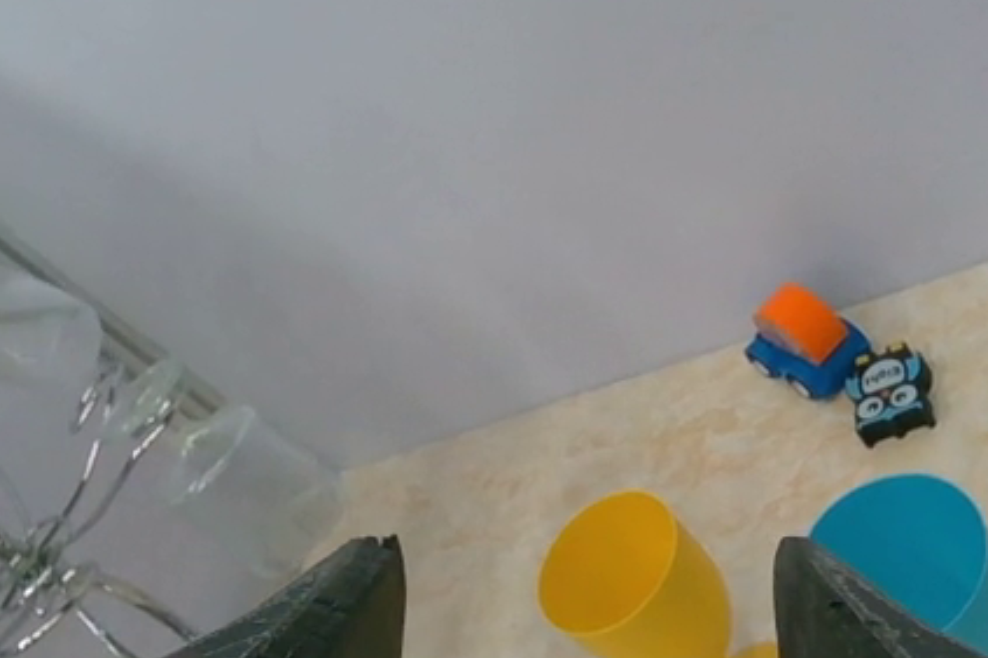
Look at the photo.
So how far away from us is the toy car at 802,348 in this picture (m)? 0.695 m or so.
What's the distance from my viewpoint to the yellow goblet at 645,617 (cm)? It's roughly 47.6 cm from the lens.
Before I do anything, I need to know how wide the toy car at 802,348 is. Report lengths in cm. roughly 7.9 cm
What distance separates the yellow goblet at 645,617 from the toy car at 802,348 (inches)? approx 11.2 in
